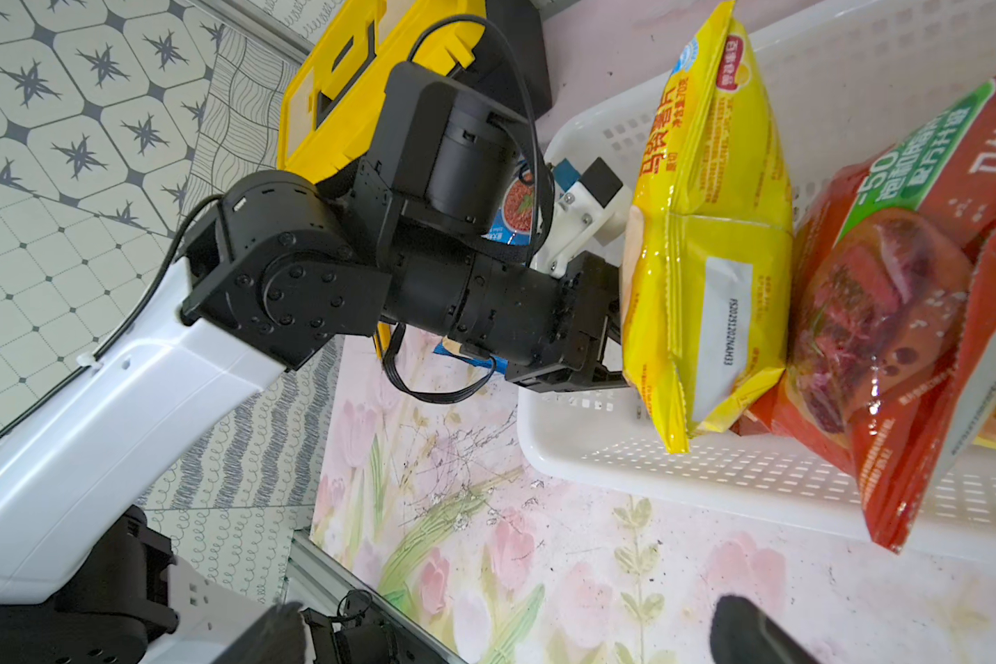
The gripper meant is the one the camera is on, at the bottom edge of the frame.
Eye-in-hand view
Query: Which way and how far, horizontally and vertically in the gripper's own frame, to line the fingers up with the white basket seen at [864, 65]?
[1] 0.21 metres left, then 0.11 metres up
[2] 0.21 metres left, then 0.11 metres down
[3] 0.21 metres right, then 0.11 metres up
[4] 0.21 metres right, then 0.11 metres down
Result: [3] 0.21 metres right, then 0.11 metres up
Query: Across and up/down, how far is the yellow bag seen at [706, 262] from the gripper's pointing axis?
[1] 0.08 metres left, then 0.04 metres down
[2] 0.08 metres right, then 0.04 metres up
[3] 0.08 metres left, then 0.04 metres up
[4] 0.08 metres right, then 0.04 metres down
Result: [2] 0.08 metres right, then 0.04 metres up
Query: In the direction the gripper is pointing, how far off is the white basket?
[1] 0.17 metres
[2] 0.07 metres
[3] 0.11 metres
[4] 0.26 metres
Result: [4] 0.26 metres
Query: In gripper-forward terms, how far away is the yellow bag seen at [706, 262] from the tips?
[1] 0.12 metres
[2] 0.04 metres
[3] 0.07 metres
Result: [1] 0.12 metres
